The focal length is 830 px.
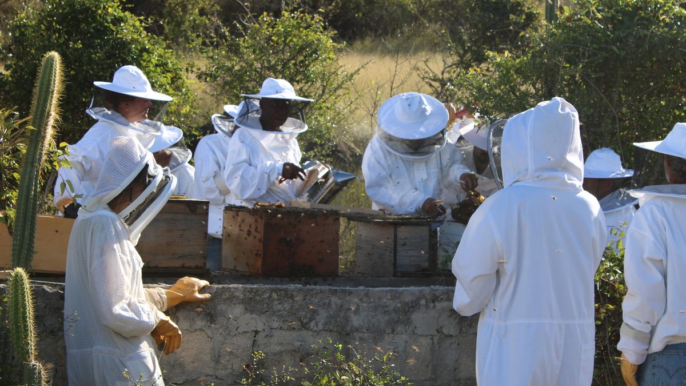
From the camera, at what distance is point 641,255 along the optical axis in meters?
3.37

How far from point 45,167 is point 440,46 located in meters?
14.0

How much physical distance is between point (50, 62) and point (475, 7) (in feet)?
33.5

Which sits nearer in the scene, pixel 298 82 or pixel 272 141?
pixel 272 141

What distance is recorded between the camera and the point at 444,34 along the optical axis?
13.6 meters

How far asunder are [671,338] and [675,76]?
309cm

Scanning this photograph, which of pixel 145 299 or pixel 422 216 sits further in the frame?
pixel 422 216

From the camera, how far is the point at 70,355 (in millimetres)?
3217

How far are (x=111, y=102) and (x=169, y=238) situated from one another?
160 cm

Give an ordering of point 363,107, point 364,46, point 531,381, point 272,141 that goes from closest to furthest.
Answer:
1. point 531,381
2. point 272,141
3. point 363,107
4. point 364,46

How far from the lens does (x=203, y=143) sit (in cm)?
670

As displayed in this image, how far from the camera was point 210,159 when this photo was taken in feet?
21.5

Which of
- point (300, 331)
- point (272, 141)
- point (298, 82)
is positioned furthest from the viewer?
point (298, 82)

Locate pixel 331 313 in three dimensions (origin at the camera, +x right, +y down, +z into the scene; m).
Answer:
(-0.06, 0.59, 4.04)

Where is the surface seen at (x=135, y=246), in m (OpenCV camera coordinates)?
(-1.08, 0.28, 4.33)

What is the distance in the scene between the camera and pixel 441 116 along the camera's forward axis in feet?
19.0

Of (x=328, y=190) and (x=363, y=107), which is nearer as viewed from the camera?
(x=328, y=190)

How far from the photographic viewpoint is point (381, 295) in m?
4.08

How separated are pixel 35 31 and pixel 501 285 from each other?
22.7 ft

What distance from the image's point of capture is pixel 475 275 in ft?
9.95

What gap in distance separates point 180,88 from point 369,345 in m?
5.60

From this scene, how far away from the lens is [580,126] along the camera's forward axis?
5906 millimetres

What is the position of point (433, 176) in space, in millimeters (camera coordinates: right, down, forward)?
(640, -117, 5867)
